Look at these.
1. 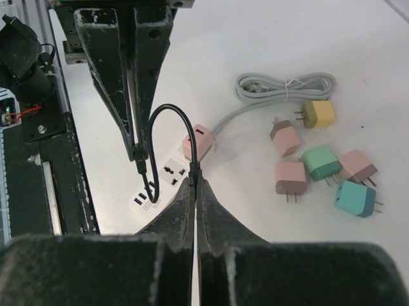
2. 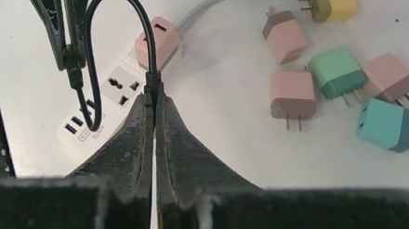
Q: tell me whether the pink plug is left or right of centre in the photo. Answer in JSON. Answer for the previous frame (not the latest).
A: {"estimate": "right"}
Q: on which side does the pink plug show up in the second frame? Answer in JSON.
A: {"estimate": "right"}
